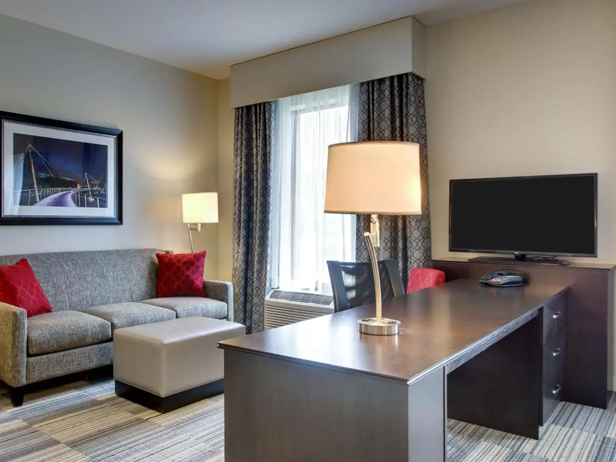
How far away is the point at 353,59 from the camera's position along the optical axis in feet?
14.1

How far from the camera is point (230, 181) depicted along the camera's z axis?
18.1ft

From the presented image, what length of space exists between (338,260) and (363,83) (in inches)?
61.8

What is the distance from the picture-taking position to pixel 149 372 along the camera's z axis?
10.0 ft

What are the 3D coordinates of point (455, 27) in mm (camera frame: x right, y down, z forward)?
(1161, -1620, 4161)

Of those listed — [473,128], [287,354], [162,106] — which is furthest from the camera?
[162,106]

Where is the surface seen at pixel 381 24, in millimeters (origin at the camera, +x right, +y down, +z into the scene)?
(581, -1666, 4156)

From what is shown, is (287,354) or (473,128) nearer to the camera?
(287,354)

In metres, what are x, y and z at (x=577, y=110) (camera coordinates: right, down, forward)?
(1.84, -0.83, 3.70)

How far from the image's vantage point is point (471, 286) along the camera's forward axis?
329 cm

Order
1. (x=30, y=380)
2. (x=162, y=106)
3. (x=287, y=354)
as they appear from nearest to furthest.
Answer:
(x=287, y=354), (x=30, y=380), (x=162, y=106)

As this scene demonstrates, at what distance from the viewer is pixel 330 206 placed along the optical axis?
1.79 metres

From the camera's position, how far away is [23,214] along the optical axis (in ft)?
12.6

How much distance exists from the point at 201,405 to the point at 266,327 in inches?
68.7

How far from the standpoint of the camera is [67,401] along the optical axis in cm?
319

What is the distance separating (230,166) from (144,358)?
2.88 m

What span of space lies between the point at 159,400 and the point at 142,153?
260 cm

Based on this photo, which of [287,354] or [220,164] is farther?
[220,164]

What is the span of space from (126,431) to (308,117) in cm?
322

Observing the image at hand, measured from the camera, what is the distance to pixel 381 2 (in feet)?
12.3

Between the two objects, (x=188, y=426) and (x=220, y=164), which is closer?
(x=188, y=426)

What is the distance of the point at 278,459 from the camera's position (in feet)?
5.26

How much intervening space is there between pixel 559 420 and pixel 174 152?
3.94m
